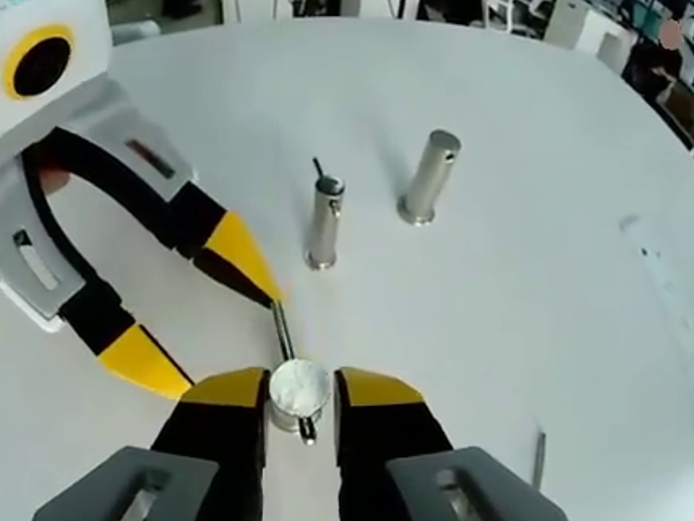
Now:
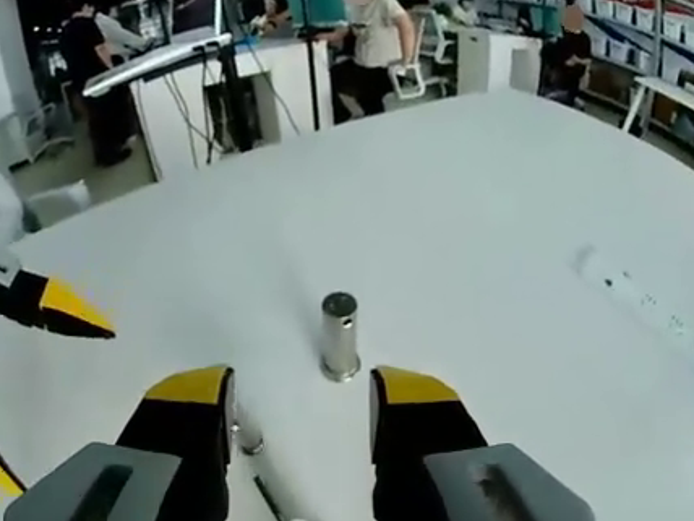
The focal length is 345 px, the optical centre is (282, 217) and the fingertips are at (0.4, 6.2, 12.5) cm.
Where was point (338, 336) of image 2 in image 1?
[432, 173]
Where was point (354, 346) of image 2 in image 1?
[438, 192]
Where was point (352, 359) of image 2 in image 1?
[429, 208]
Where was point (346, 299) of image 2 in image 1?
[449, 138]
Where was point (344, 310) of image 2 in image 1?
[449, 145]
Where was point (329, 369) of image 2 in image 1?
[407, 210]
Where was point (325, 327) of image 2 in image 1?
[423, 159]
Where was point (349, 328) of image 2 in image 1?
[448, 165]
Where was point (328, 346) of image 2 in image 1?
[413, 186]
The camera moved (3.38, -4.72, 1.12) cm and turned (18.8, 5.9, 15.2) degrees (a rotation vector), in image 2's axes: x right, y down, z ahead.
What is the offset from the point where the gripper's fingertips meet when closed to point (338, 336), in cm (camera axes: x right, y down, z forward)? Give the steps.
Same point in image 1: (432, 173)
Lens distortion: too large to triangulate
Depth by eye ~ 17.9 cm
Right of the camera ~ 3.0 cm
Down from the camera ~ 6.5 cm
Offset = (right, down, depth) - fingertips = (3.0, 6.5, 17.9) - (0.4, 6.2, 12.5) = (2.6, 0.3, 5.4) cm
Would closing now pinch that exact spot? no
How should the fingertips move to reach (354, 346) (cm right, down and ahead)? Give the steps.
Same point in image 1: (438, 192)
Lens distortion: too large to triangulate
Depth by eye ~ 18.9 cm
Right of the camera ~ 4.2 cm
Down from the camera ~ 7.5 cm
Offset = (right, down, depth) - fingertips = (4.2, 7.5, 18.9) - (0.4, 6.2, 12.5) = (3.8, 1.3, 6.4) cm
Would closing now pinch that exact spot? no
